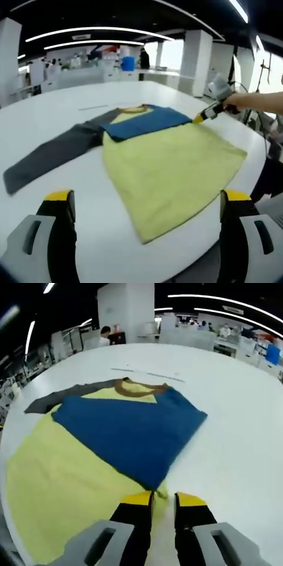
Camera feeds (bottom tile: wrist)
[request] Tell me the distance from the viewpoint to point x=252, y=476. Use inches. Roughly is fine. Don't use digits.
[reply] Four inches.
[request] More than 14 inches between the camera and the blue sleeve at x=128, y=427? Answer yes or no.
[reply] No.
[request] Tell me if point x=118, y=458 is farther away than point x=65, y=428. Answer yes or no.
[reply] No.
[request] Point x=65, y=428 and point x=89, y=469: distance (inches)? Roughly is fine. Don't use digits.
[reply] Five inches.
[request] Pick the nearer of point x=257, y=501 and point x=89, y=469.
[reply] Point x=257, y=501.
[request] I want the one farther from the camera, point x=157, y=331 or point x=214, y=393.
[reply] Point x=157, y=331.
